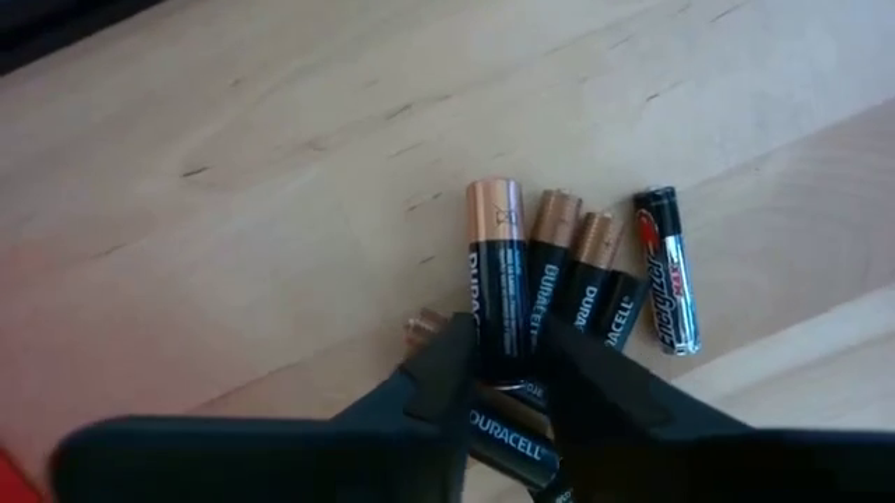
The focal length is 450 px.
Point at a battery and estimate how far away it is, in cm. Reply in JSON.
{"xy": [660, 228], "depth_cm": 11.0}
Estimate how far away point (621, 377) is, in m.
0.071
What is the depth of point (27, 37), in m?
0.110
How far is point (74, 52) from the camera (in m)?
0.113
